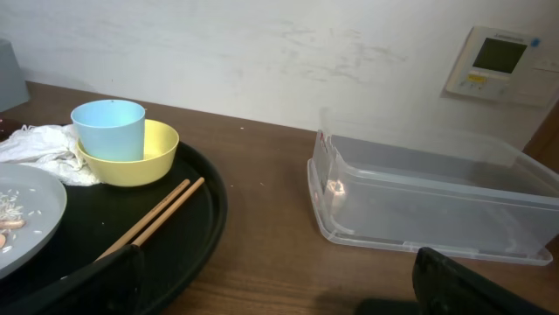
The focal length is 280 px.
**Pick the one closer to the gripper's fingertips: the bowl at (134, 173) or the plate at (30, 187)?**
the bowl

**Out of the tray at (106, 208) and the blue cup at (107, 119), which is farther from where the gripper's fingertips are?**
the blue cup

